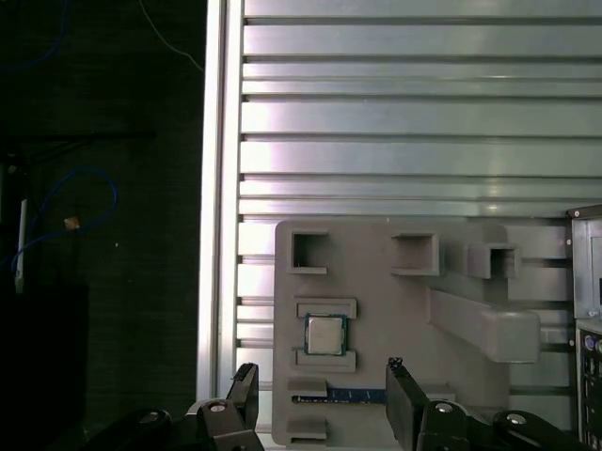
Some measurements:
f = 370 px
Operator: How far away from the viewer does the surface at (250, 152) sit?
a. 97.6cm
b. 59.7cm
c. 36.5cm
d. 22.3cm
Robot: c.
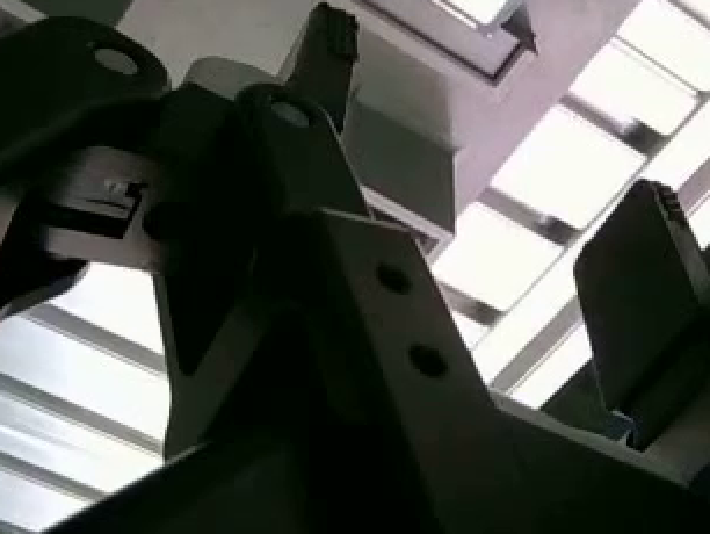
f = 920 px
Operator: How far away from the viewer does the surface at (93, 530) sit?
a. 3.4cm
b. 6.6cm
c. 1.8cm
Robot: b.
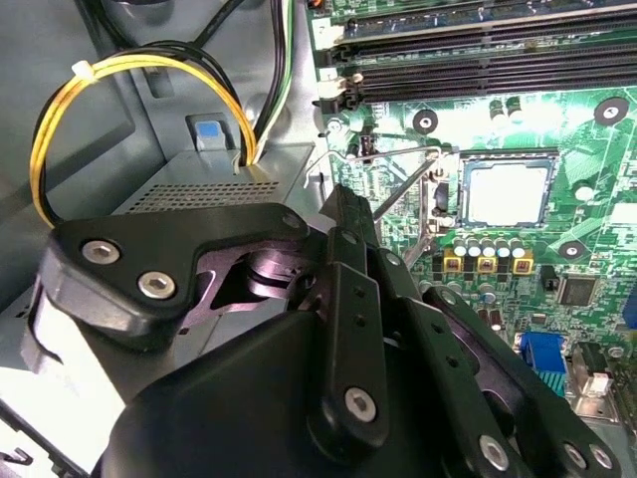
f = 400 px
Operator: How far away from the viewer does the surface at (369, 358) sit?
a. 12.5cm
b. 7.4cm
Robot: b.
